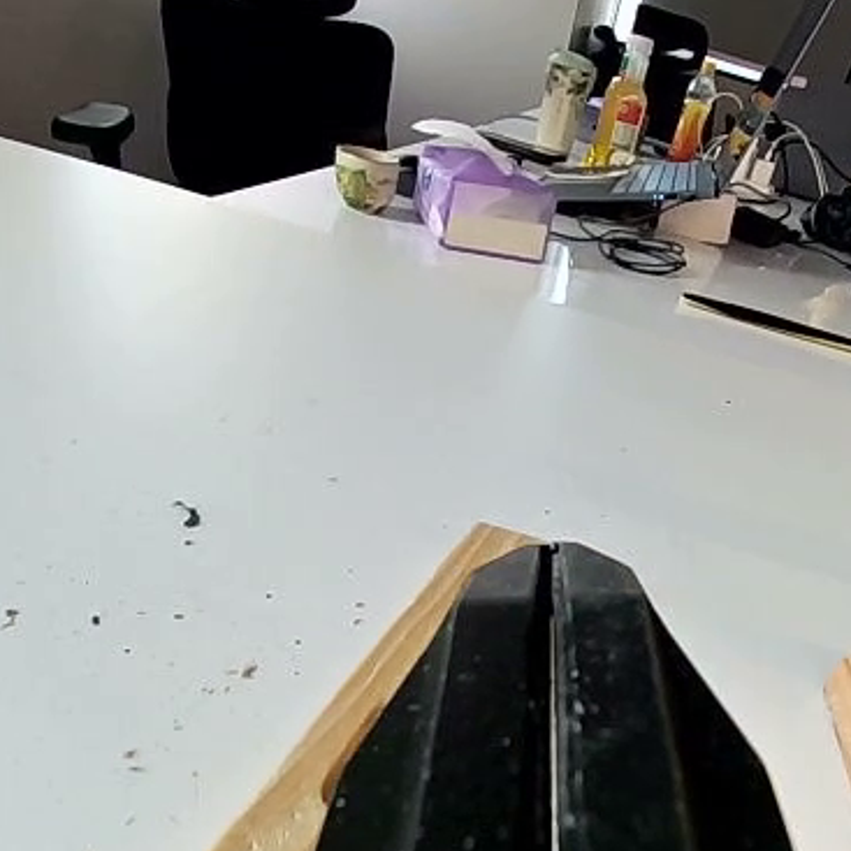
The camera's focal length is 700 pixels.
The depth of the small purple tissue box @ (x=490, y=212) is 59.6 centimetres.
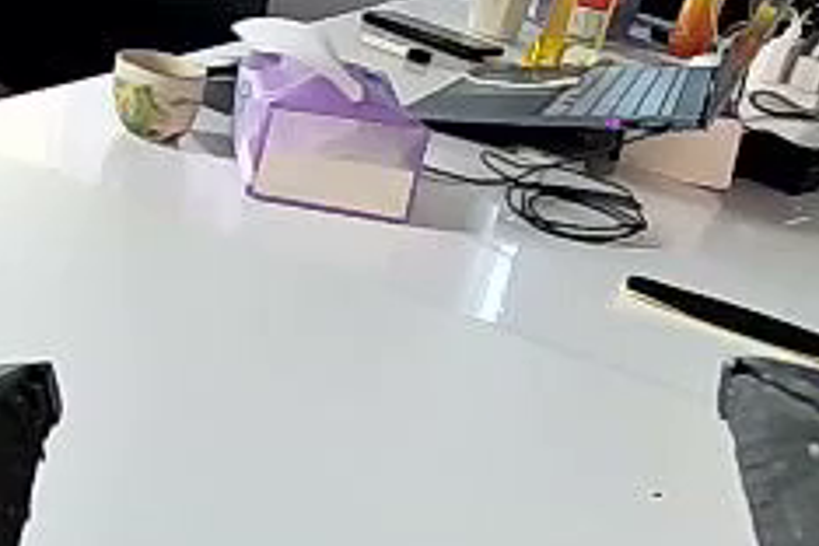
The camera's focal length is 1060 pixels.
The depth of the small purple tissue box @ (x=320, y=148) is 58.8 centimetres.
